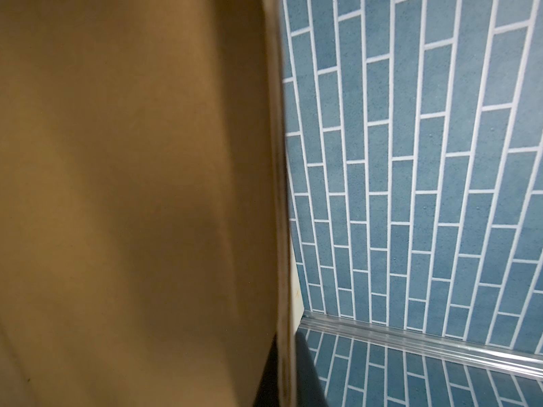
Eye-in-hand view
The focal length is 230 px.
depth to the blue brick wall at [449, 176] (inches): 15.2
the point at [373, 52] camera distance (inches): 14.5
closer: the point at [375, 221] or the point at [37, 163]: point at [37, 163]
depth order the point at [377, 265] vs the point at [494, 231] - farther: point at [377, 265]
